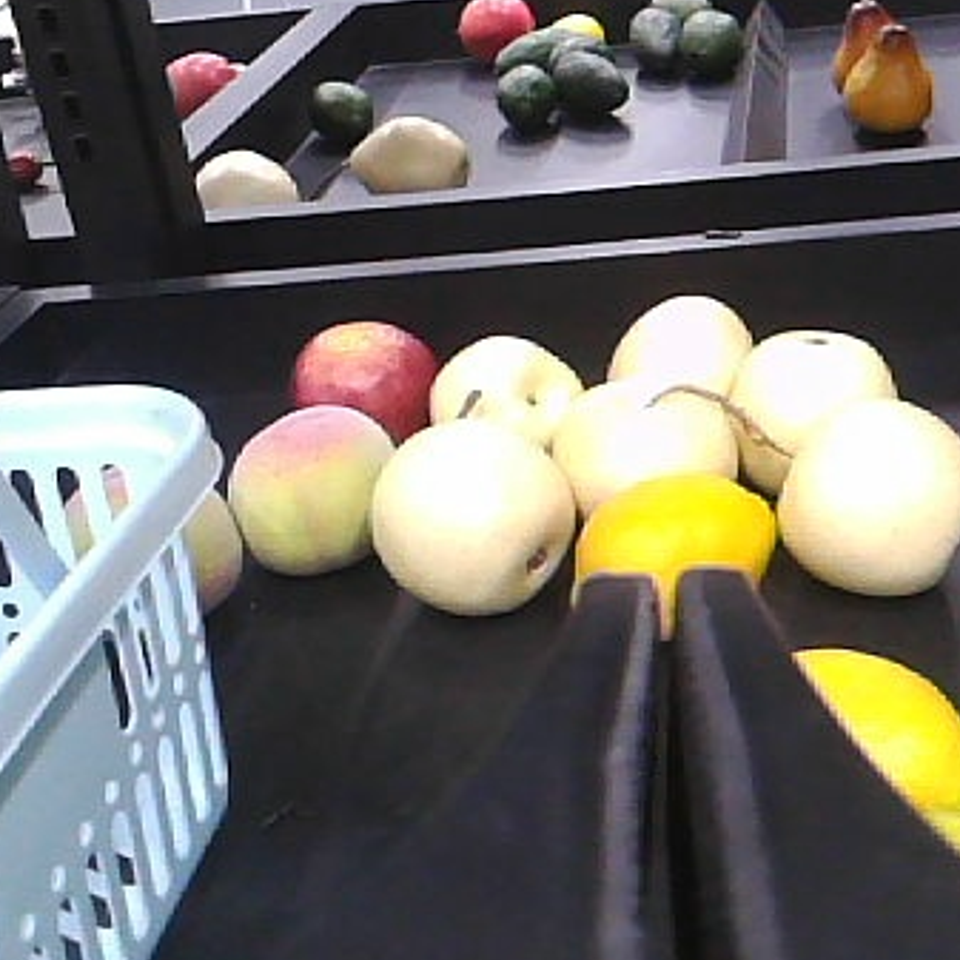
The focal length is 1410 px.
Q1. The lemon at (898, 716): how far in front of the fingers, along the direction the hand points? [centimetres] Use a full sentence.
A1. The fingertips would draw level with the lemon at (898, 716) after a forward move of 26.3 centimetres.

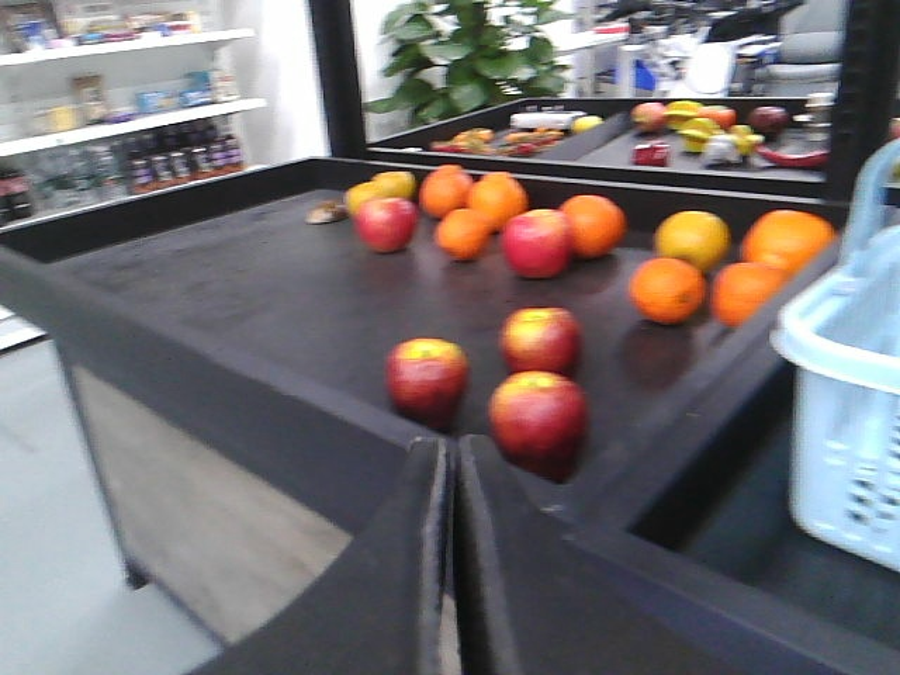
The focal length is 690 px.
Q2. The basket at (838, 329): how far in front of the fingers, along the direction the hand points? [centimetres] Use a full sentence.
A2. The fingertips would draw level with the basket at (838, 329) after a forward move of 31.3 centimetres.

